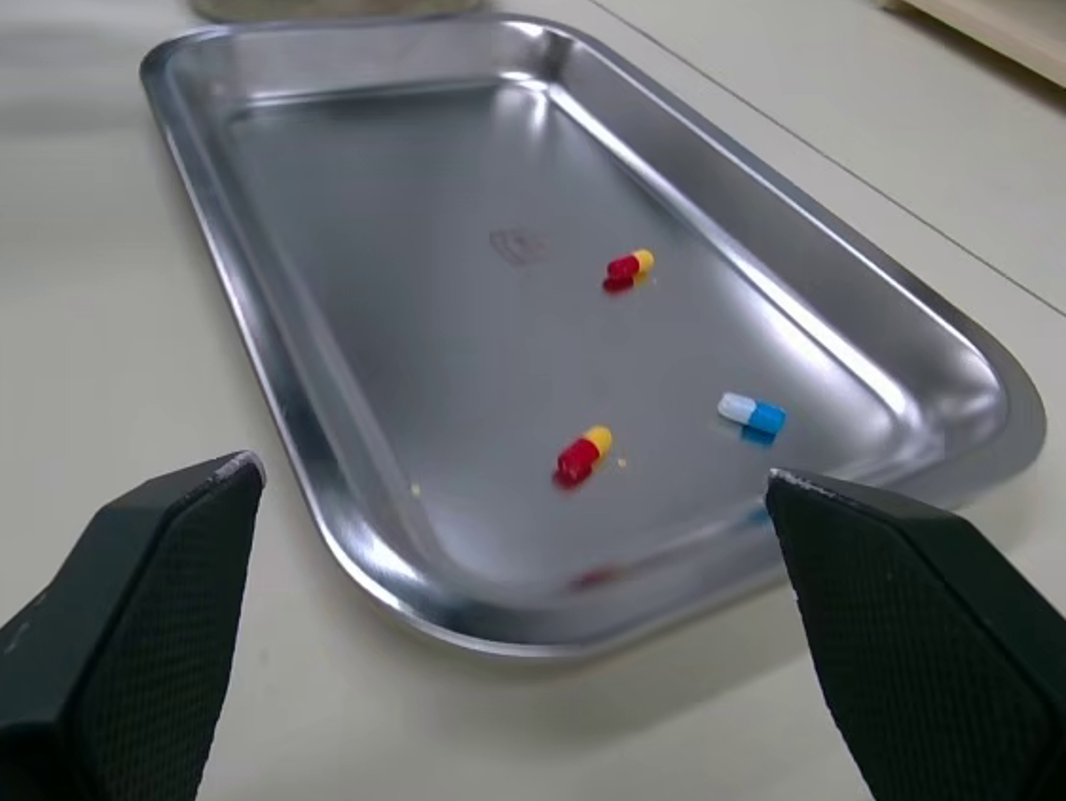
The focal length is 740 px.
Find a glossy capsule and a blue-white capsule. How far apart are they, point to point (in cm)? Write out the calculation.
Glossy capsule: pixel (579, 458), depth ≈ 19.8 cm
Blue-white capsule: pixel (738, 409), depth ≈ 21.9 cm
Difference in the image plane ≈ 5.4 cm
Depth difference = 21.9 - 19.8 = 2.1 cm
Distance = √(difference in the image plane² + depth difference²) = √(5.4² + 2.1²) = 5.8 cm
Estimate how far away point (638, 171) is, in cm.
32.1
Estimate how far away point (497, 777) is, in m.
0.140
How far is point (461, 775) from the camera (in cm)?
13.9
